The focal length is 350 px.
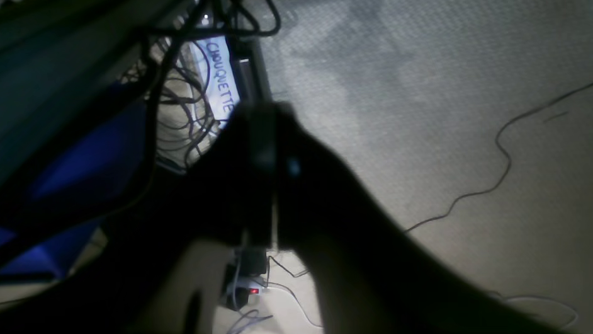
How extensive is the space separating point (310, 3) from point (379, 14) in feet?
0.41

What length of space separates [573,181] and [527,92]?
28.2 cm

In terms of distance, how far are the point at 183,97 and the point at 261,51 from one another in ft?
0.58

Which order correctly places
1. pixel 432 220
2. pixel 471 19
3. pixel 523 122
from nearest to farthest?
pixel 471 19 → pixel 523 122 → pixel 432 220

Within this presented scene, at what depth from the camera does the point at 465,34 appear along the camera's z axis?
640 mm

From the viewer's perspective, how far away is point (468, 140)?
0.77 meters

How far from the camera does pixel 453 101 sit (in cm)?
71.8

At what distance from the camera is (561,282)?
1.05m

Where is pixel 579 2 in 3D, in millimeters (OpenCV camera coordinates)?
(484, -284, 614)

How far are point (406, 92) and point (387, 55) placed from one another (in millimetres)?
91

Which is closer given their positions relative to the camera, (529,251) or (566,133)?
(566,133)

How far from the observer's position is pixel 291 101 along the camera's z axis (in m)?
0.70

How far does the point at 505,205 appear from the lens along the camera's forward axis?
34.65 inches

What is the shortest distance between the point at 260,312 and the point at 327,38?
35.88 inches

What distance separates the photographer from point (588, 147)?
790 mm

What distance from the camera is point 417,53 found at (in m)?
0.66

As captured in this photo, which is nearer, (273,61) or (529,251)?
(273,61)

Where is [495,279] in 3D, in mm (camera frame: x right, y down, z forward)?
(554, 314, 1040)

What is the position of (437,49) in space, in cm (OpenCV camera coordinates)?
(26.1, -21.9, 65.4)

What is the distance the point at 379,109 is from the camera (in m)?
0.72

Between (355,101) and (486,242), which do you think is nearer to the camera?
(355,101)

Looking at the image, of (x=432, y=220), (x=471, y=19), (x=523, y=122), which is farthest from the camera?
(x=432, y=220)

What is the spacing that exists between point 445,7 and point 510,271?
0.77 meters
